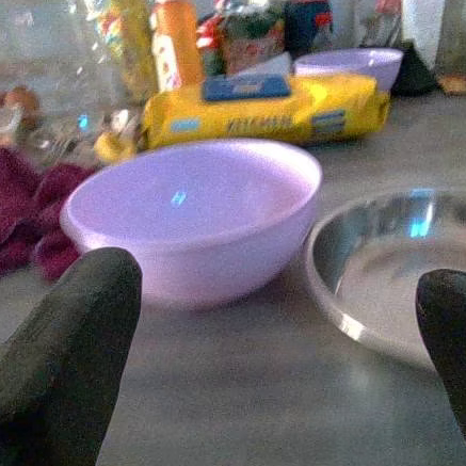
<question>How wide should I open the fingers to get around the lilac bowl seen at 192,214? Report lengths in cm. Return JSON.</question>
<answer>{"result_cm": 11.8}</answer>
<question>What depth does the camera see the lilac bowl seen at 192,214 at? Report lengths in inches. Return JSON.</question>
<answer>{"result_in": 11.2}</answer>
